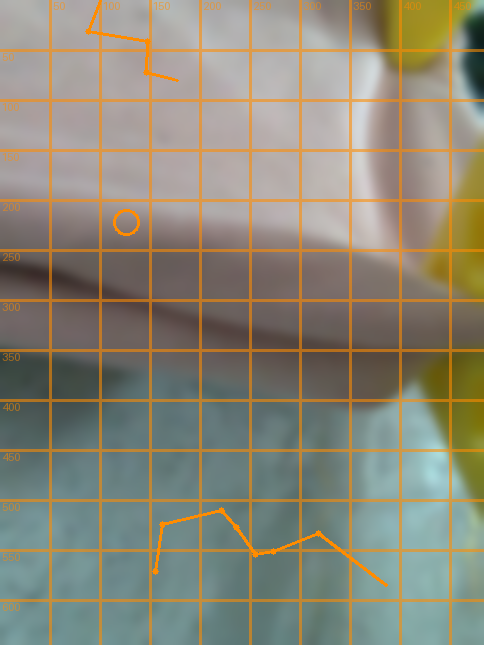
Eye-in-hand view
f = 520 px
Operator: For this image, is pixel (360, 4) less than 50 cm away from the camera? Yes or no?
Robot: yes
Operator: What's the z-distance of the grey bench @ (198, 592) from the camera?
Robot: 8.1 cm
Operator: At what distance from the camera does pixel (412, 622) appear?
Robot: 9.6 cm
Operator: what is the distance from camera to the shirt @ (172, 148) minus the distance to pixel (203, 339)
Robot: 6.2 cm
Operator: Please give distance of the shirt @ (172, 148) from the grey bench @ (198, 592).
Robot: 10.3 cm
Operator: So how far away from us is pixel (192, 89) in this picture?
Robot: 15.4 cm
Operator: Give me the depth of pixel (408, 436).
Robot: 12.6 cm
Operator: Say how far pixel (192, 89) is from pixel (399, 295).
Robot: 11.5 cm
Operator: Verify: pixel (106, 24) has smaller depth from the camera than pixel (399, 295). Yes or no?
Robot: no
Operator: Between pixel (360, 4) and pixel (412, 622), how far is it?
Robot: 23.3 cm
